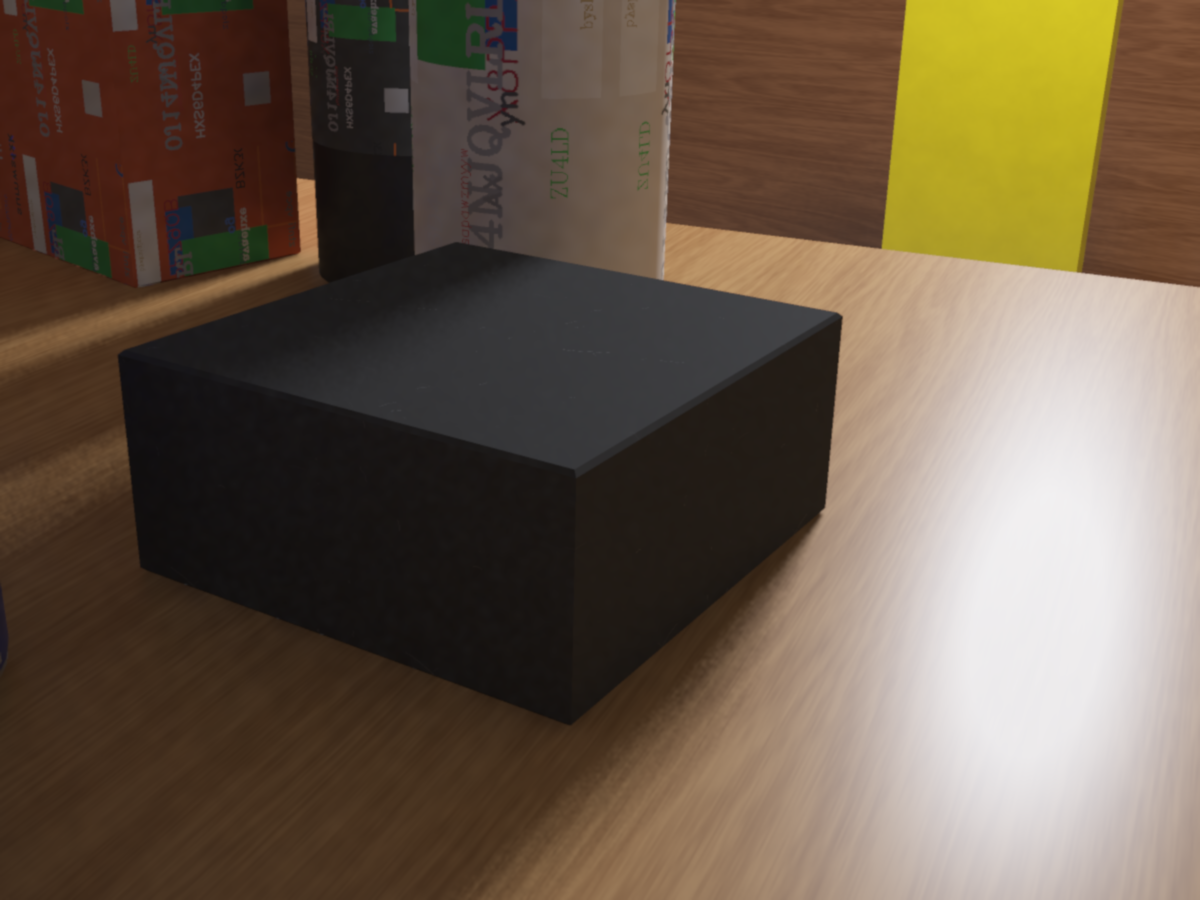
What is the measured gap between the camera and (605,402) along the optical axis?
21.9cm

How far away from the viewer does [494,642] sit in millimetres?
212

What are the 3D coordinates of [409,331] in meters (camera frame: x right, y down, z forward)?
(-0.033, -0.020, 0.249)

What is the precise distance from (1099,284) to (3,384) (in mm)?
312

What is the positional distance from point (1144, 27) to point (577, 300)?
268.6 cm

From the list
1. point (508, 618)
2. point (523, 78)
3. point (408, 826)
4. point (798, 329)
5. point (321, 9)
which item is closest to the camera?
point (408, 826)

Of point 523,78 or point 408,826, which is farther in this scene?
point 523,78

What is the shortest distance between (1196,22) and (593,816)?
2758 mm

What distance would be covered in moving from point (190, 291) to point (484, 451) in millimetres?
237

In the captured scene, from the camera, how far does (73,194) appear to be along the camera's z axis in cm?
42.1

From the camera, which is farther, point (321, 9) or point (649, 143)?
point (321, 9)

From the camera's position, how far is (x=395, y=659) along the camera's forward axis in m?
0.224

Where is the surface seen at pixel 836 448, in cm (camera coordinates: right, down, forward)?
(5.1, 0.0, 31.3)

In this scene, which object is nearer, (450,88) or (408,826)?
(408,826)

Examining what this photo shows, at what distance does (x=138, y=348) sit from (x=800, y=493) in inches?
4.71

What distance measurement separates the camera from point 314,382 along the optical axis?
0.735ft

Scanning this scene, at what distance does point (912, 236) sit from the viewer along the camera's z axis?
6.946 feet

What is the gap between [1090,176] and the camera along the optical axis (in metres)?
1.992

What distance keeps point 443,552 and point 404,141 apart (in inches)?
8.30

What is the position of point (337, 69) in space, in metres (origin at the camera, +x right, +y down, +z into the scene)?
(-0.071, -0.104, 0.393)

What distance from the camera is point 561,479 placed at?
0.195 metres

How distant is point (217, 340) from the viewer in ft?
0.794

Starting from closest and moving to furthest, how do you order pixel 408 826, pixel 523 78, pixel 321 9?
pixel 408 826 → pixel 523 78 → pixel 321 9
